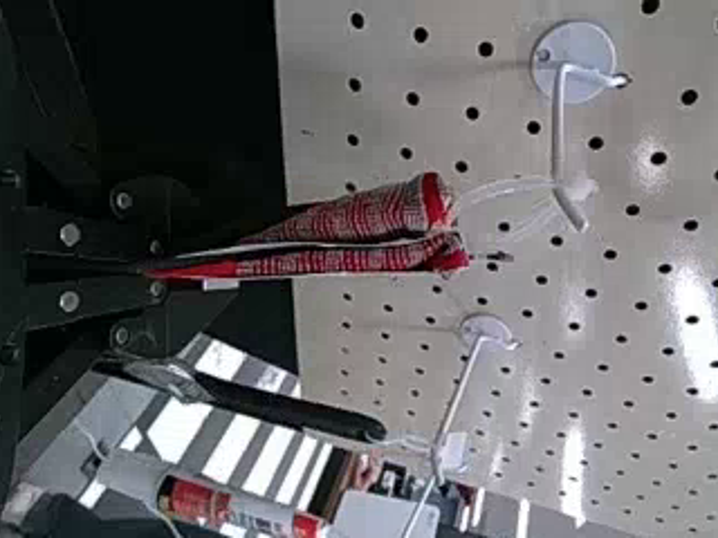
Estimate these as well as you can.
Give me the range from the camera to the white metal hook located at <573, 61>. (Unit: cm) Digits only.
19.8
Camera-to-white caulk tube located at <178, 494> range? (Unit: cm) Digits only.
37.3
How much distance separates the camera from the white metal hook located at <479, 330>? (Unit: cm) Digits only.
31.2
